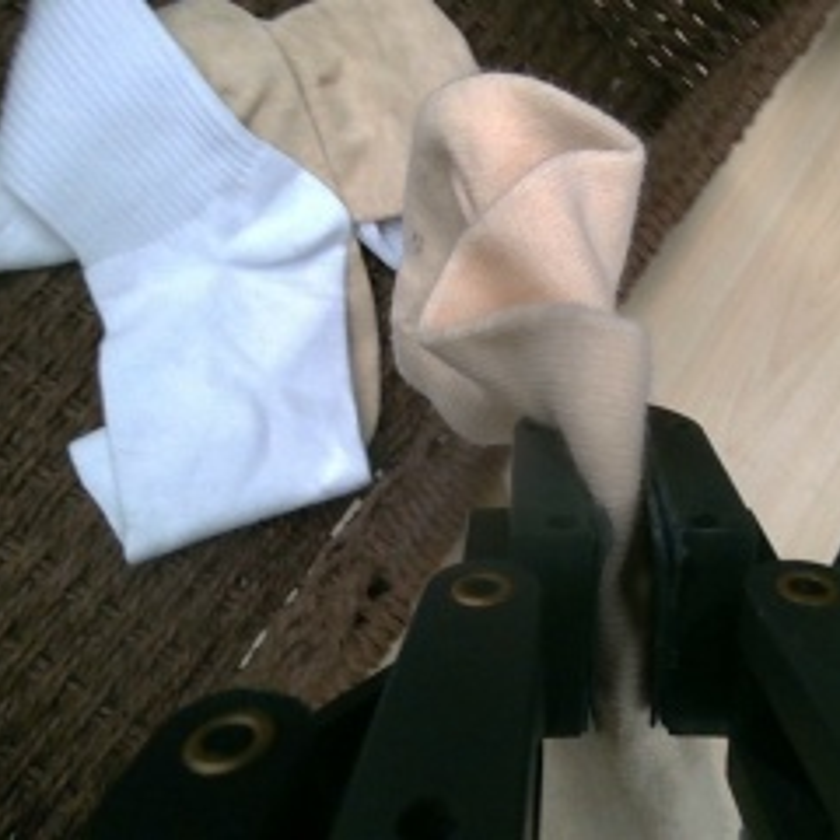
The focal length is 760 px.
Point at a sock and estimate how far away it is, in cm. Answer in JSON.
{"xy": [201, 229], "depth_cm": 25.2}
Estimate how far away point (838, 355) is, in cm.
34.8
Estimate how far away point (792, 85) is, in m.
0.35
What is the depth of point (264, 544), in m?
0.26
